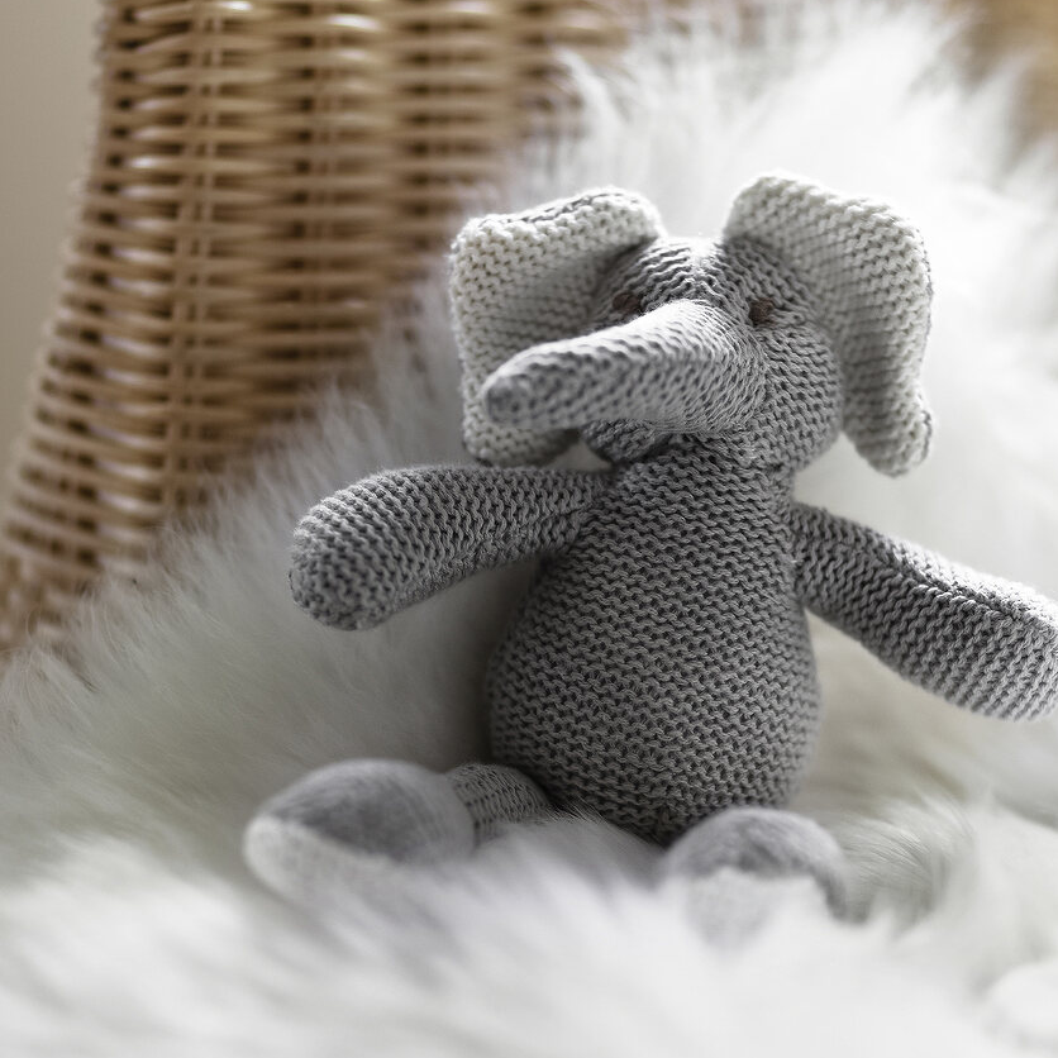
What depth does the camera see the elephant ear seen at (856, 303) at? 18.6 in
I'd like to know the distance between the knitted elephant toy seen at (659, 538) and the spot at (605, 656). 1.2 in
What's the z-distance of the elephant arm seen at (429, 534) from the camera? 17.6 in
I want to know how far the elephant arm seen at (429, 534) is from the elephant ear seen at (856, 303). 4.4 in
